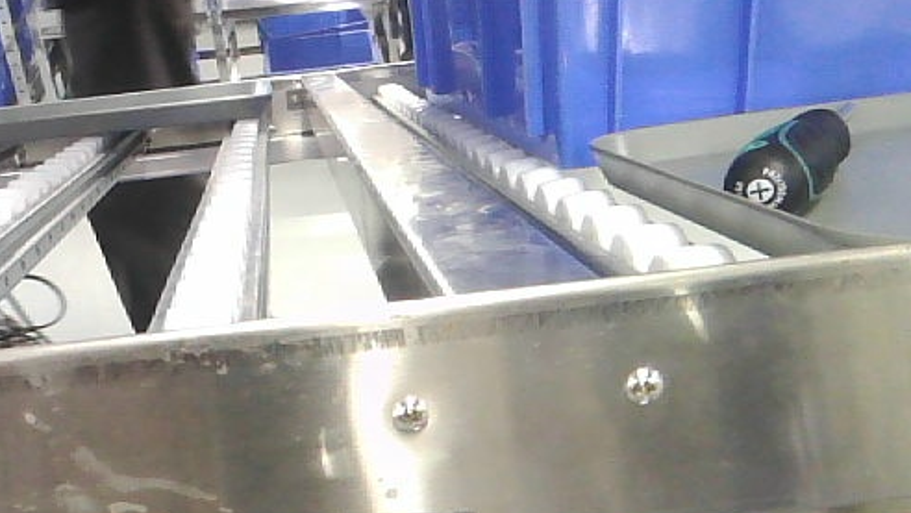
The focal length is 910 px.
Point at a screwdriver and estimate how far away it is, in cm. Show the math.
Position in the image: (787, 165)
Edges: (767, 129), (828, 184)
Size in pixels = sqrt((828 - 767)**2 + (184 - 129)**2) = 82 px
Physical size ~ 3.0 cm
Depth = focal length * physical size / size in pixels = 910 * 3.0 / 82 = 33.3 cm
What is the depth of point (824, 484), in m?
0.235
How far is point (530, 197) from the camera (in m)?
0.462
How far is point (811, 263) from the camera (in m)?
0.220
